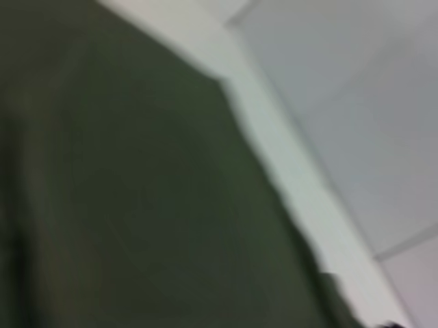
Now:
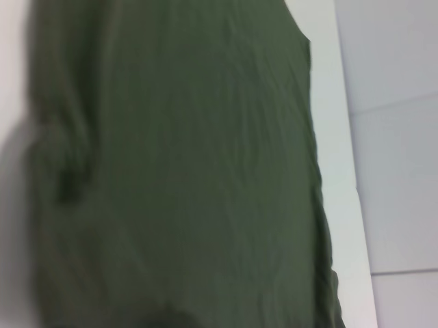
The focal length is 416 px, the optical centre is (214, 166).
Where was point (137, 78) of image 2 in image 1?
[72, 181]
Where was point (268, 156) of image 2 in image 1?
[225, 196]
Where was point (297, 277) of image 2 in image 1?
[291, 295]
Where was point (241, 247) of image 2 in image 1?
[222, 288]
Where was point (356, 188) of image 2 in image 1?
[329, 188]
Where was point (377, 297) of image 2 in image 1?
[387, 282]
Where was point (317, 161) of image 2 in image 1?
[278, 180]
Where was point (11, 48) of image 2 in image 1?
out of view
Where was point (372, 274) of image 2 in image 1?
[376, 259]
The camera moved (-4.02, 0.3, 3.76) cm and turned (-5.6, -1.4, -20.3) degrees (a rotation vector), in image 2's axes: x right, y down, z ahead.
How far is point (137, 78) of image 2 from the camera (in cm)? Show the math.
In image 1: (72, 181)
Lens distortion: small
Corrected for the turn = (72, 181) rotated by (5.6, 1.4, 20.3) degrees = (93, 93)
Disparity in x = 93 - 137 = -44 px
Pixels from centre = 93 - 214 = -121 px
Depth = (focal length × move right - pixels from centre × move ahead) / disparity = (416 × (-4.02) - (-121) × 3.76) / (-44) = (-1672.32 - (-454.96)) / (-44) = -1217.36 / (-44) = 27.7 cm
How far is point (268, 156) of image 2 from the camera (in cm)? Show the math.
In image 1: (225, 196)
Lens distortion: small
Corrected for the turn = (225, 196) rotated by (5.6, 1.4, 20.3) degrees = (231, 160)
Disparity in x = 231 - 268 = -37 px
Pixels from centre = 231 - 214 = 17 px
Depth = (focal length × move right - pixels from centre × move ahead) / disparity = (416 × (-4.02) - 17 × 3.76) / (-37) = (-1672.32 - 63.92) / (-37) = -1736.24 / (-37) = 46.9 cm
